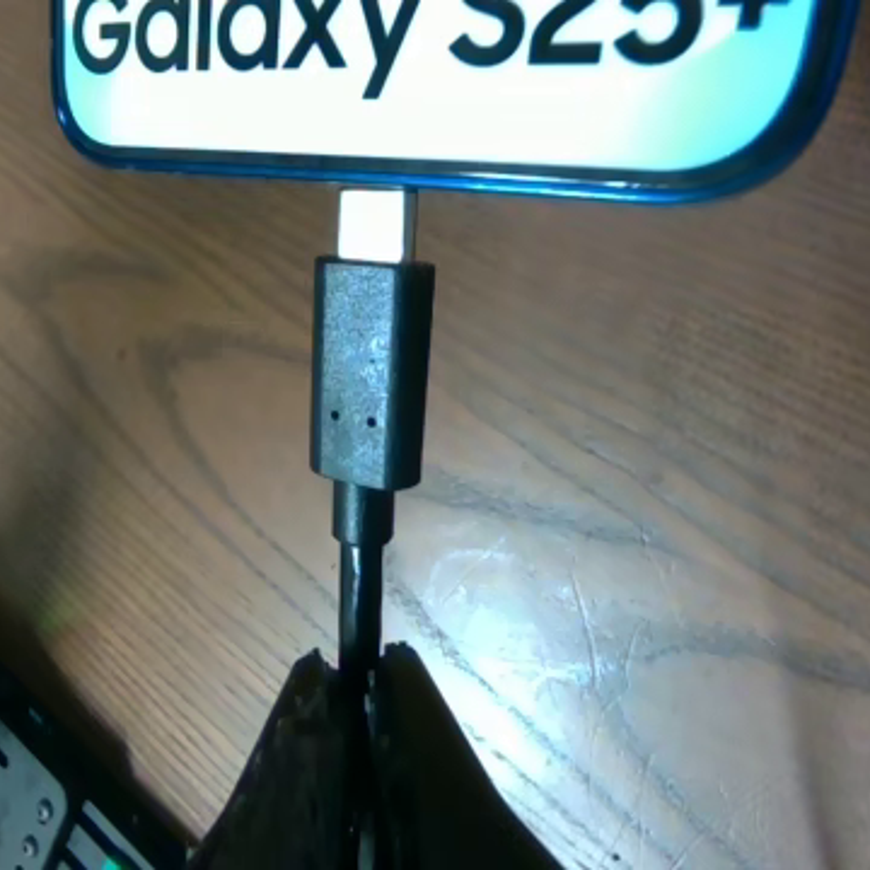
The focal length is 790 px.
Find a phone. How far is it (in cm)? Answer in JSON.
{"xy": [641, 100], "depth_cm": 5.8}
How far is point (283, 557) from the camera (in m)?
0.299
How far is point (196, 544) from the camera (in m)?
0.321
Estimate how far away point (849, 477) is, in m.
0.209
